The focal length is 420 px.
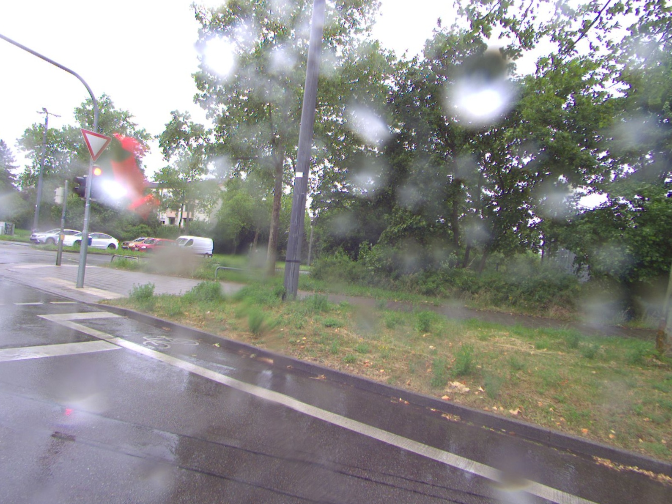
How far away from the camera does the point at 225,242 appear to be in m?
75.2

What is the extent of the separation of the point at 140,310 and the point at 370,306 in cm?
590

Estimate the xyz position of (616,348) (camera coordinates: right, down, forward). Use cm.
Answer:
(497, 165, 770)

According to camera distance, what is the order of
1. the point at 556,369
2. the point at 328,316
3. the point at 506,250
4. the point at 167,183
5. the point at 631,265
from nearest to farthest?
the point at 556,369, the point at 328,316, the point at 631,265, the point at 506,250, the point at 167,183

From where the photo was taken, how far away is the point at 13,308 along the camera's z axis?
7.16 m

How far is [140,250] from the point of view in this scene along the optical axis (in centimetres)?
3567

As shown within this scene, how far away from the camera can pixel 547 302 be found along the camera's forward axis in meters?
13.5

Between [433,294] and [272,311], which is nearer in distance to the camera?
[272,311]

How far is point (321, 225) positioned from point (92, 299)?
2467cm

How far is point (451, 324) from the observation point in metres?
8.94

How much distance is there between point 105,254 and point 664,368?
2795 cm

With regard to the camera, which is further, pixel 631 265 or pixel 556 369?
pixel 631 265

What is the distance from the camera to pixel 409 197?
20.5 metres

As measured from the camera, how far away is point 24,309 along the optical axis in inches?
283

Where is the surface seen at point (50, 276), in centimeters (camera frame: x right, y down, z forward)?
(-879, 72, 1228)

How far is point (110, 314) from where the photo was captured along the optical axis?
26.2 ft

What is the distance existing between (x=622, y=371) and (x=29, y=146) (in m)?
45.2

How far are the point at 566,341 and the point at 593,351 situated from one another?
3.50 feet

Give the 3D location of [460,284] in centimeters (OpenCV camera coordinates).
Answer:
(430, 110, 1480)

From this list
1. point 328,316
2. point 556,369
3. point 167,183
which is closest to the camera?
point 556,369

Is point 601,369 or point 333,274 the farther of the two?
point 333,274

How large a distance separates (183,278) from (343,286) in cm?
624

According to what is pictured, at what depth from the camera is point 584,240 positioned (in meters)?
14.0
